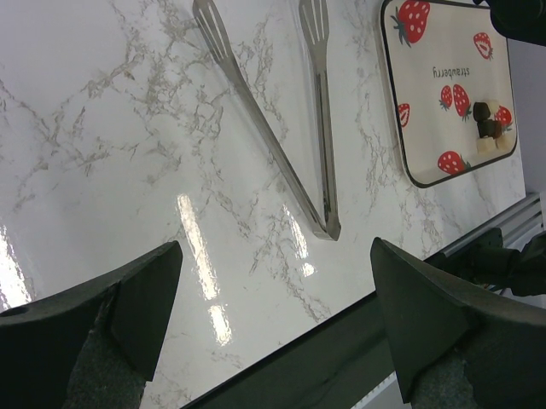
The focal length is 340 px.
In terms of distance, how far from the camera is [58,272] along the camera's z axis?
25.3 centimetres

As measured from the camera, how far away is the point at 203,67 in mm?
314

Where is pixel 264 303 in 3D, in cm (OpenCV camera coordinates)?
(-1.4, 10.3, 35.2)

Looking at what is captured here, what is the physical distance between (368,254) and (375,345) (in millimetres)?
121

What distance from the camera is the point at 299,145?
1.232 feet

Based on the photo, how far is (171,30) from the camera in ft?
0.977

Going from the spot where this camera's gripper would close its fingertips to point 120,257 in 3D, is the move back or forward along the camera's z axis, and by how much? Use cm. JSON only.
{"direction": "forward", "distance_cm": 12.7}

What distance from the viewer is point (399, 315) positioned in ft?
0.374

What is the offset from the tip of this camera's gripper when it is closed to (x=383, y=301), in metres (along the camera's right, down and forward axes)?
(0.044, 0.019, -0.017)

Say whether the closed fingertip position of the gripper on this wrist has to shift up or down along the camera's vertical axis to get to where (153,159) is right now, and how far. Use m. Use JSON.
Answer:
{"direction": "up", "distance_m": 0.059}

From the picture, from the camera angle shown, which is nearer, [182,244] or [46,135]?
[46,135]

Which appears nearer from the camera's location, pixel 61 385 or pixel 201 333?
pixel 61 385

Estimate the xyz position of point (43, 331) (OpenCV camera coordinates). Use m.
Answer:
(-0.044, 0.024, 0.062)

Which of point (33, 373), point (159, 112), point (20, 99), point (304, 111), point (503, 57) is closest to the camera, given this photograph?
point (33, 373)

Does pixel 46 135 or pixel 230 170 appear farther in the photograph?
pixel 230 170

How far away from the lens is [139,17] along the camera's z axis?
283 mm

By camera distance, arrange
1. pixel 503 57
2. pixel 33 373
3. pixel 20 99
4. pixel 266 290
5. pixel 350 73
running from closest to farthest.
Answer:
pixel 33 373 → pixel 20 99 → pixel 266 290 → pixel 350 73 → pixel 503 57

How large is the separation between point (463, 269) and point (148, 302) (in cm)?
56.2

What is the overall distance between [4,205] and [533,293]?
0.617 metres

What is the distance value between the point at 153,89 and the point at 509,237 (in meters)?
0.690

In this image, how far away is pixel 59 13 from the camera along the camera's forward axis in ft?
0.828

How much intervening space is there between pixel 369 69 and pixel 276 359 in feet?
1.226

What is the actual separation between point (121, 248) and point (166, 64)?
0.166m

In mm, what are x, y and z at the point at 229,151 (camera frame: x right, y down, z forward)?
(-48, -54, 329)

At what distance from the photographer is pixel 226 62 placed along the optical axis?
0.327 metres

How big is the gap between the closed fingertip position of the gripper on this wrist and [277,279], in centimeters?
22.0

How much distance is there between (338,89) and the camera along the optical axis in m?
0.407
